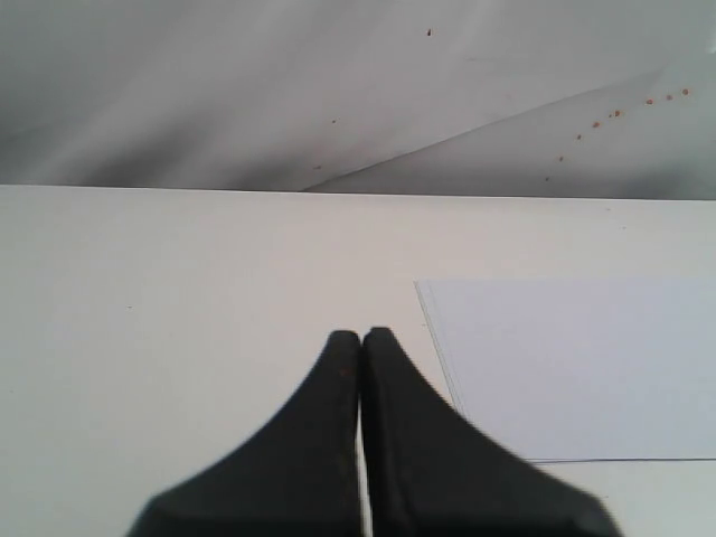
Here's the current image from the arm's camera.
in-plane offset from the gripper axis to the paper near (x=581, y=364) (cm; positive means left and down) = (-18, 17)
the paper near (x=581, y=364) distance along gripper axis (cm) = 28
